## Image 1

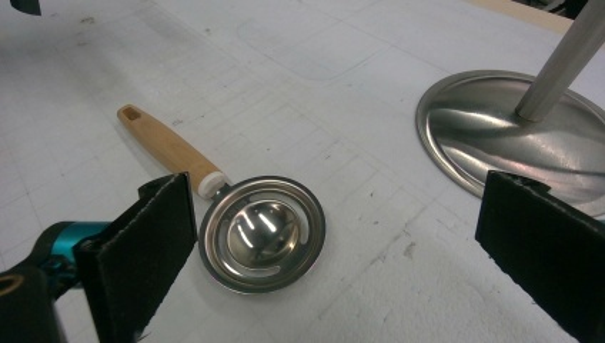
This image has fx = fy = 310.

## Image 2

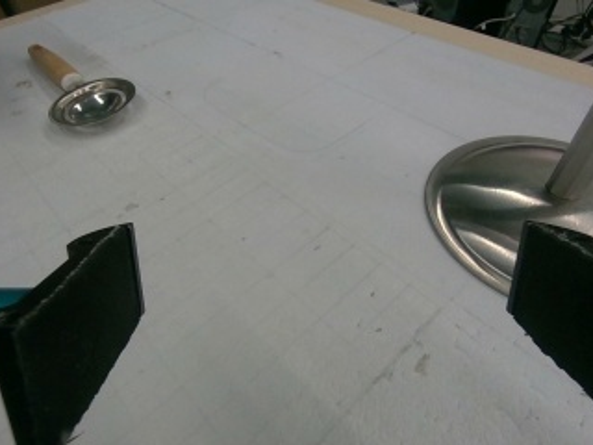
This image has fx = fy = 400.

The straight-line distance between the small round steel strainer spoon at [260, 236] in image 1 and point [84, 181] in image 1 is 5.6 inches.
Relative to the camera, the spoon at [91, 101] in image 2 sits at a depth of 13.5 inches.
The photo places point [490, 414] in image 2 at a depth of 6.8 inches.
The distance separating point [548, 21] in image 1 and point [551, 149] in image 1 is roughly 8.3 inches.
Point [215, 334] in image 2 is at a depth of 7.9 inches.
